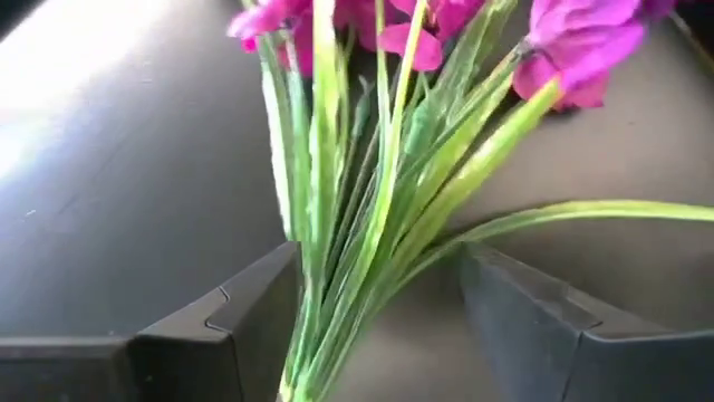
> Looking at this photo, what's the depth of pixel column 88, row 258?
about 14.9 centimetres
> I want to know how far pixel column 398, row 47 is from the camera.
about 11.0 centimetres
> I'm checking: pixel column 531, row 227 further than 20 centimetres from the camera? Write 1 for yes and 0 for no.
0
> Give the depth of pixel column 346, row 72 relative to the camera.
about 12.0 centimetres
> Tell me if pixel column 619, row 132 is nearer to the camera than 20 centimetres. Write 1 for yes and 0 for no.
1
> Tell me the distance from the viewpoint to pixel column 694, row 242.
about 10.9 centimetres
